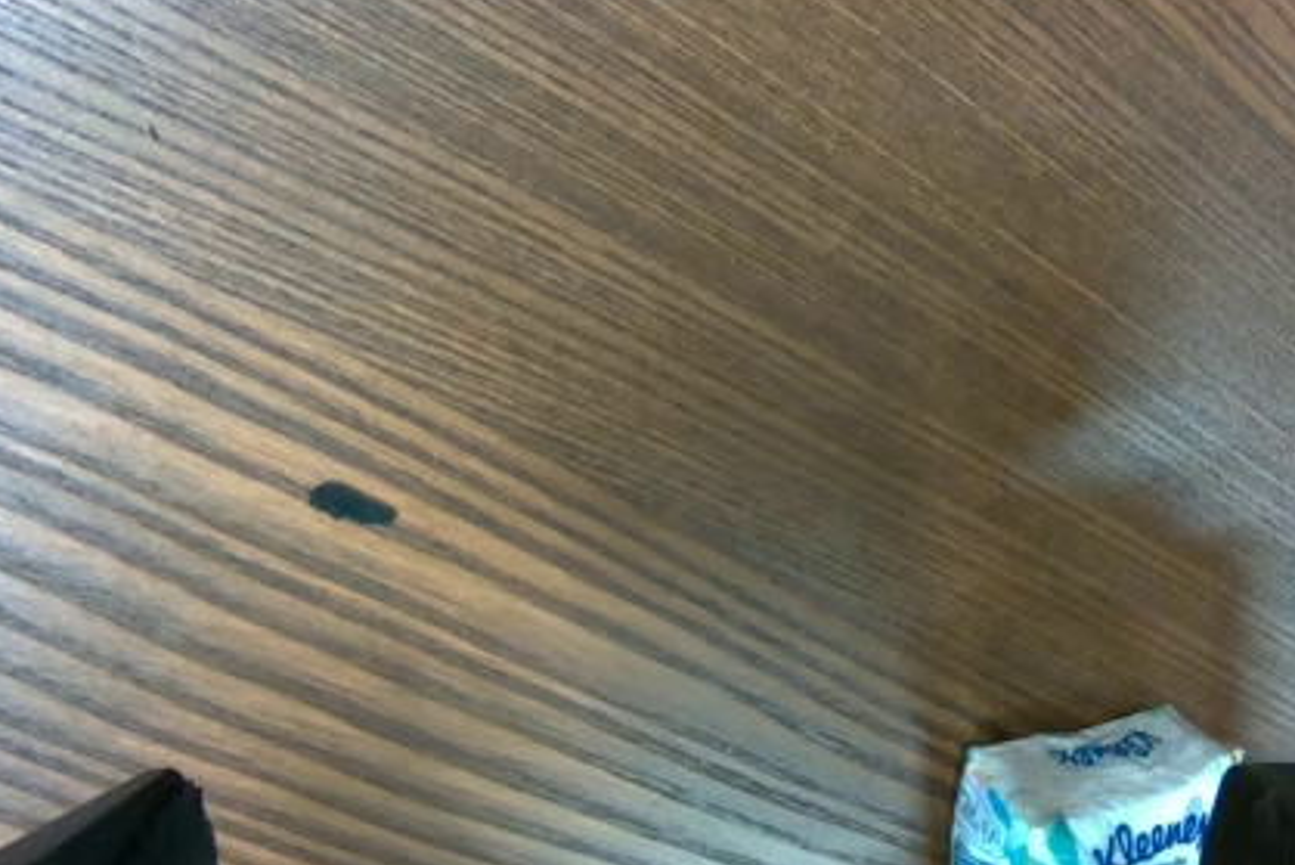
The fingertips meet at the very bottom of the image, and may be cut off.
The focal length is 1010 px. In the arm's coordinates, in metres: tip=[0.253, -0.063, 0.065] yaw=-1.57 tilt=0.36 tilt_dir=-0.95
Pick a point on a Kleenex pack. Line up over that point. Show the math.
Kleenex pack: pixel (1082, 807)
Going straight down, the gripper lands at: (562, 555)
Gap right in the picture ~ 0.092 m
Gap up in the picture ~ -0.049 m
Picture right, in the arm's axes = (cos(yaw), sin(yaw)) = (cos(-1.57), sin(-1.57)) = (0.001, -1.000)
Picture up, in the arm's axes = (-sin(yaw), cos(yaw)) = (1.000, 0.001)
Move = gap right * picture right + gap up * picture up = 0.092 * (0.001, -1.000) + (-0.049) * (1.000, 0.001) = (-0.049, -0.092) m
Goal = tip + move = (0.253, -0.063) + (-0.049, -0.092) = (0.204, -0.155) m
Distance to move = sqrt((-0.049)**2 + (-0.092)**2) = 0.104 m
Already lined up (within 0.02 m)? 0.104 >= 0.02, so no
